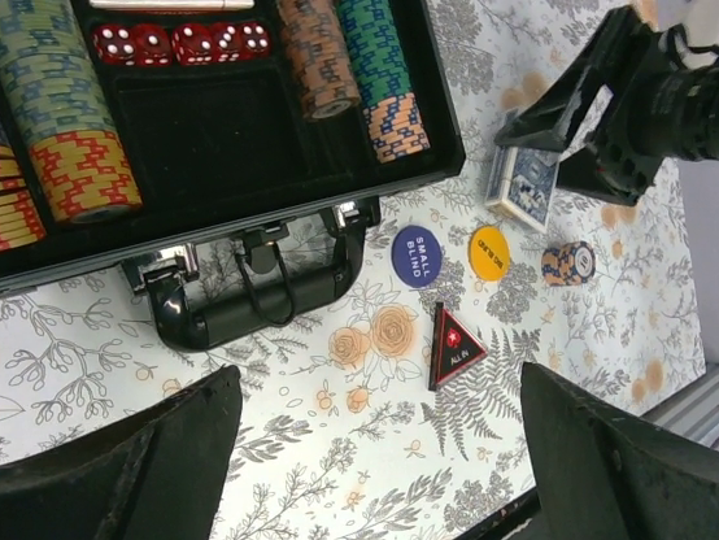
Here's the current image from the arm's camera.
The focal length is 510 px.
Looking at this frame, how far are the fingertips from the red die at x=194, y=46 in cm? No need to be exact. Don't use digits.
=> twenty-four centimetres
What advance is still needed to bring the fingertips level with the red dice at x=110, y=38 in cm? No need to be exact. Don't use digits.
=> nineteen centimetres
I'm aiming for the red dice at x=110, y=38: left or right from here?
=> left
